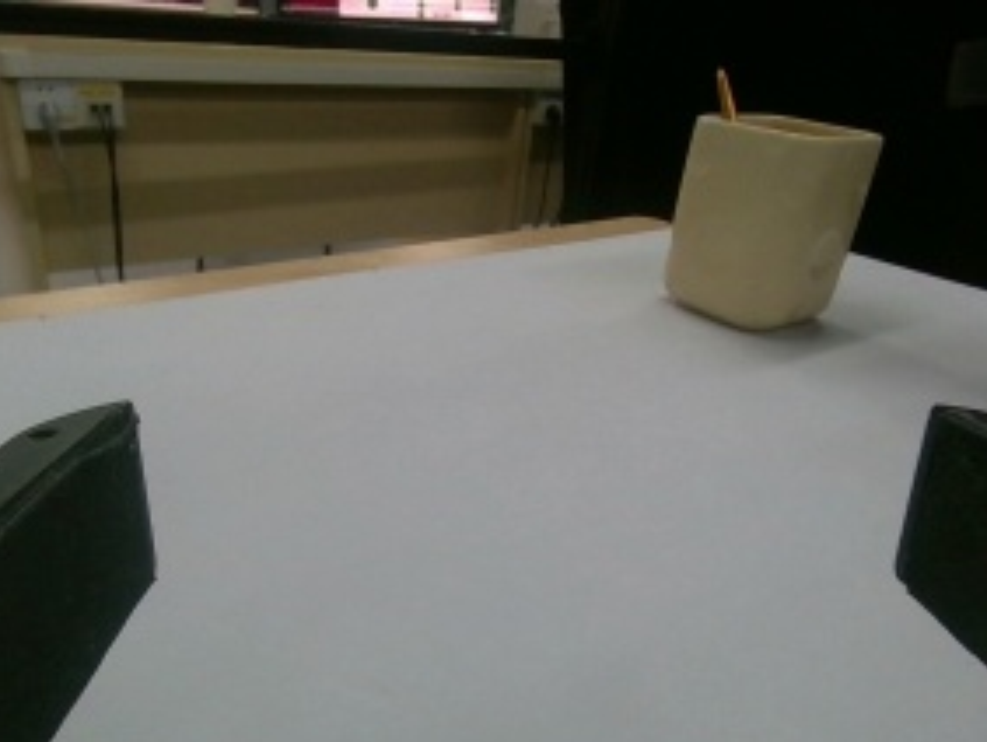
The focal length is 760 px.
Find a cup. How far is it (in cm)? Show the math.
Position in the image: (775, 176)
Opposite edges: (677, 204), (848, 238)
Size in pixels = √((848 − 677)² + (238 − 204)²) = 174 px
Actual size ≈ 9.7 cm
Distance = focal length × actual size / size in pixels = 760 × 9.7 / 174 = 42.4 cm
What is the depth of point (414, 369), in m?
0.368
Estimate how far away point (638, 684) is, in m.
0.204
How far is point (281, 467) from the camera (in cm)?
28.3
